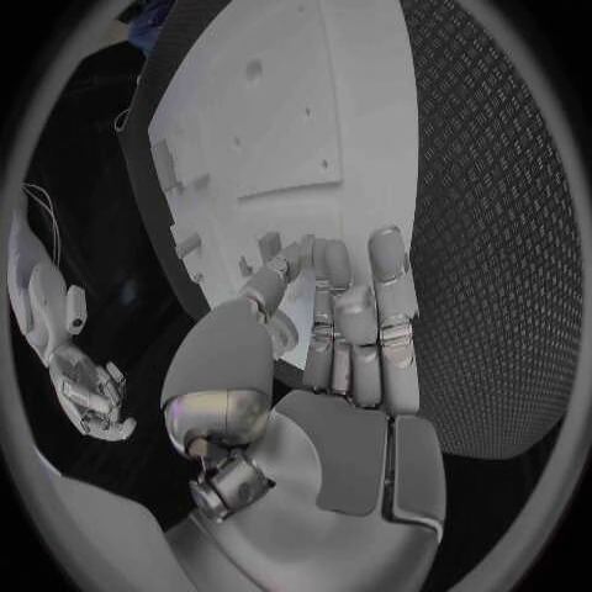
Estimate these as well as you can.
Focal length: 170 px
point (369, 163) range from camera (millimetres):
89
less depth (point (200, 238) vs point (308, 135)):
point (308, 135)
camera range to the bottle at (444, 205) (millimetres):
no bottle in view
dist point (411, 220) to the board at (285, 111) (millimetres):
106
